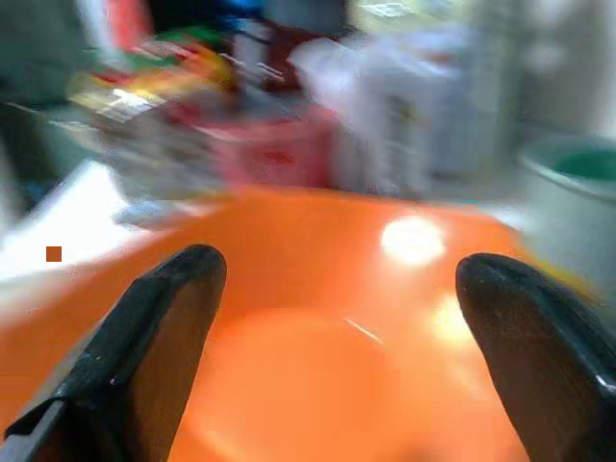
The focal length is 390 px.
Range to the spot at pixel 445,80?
370 millimeters
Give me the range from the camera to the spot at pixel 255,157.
354 millimeters
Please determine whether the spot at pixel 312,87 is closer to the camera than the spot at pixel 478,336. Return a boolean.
false
